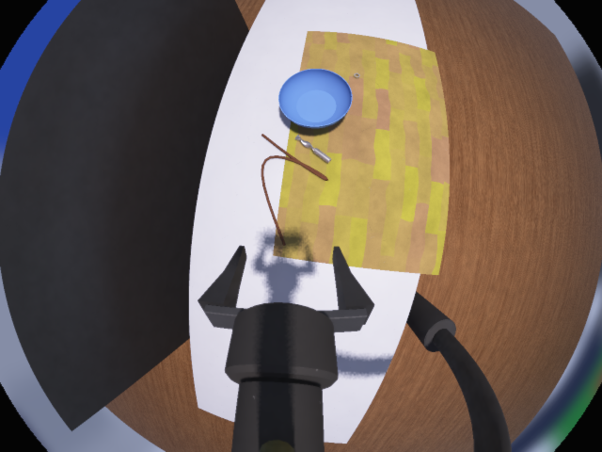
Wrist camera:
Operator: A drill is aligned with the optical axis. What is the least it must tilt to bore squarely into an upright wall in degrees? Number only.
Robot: 83
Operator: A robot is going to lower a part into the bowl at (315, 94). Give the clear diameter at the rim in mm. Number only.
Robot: 143
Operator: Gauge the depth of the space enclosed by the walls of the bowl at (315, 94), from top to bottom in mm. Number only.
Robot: 42
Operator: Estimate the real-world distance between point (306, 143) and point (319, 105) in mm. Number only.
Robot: 94
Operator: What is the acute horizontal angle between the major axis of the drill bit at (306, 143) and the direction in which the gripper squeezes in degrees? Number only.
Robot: 39
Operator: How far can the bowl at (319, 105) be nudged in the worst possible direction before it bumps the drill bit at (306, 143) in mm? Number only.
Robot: 23
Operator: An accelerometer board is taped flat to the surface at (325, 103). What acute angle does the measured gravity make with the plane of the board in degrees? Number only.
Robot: 90
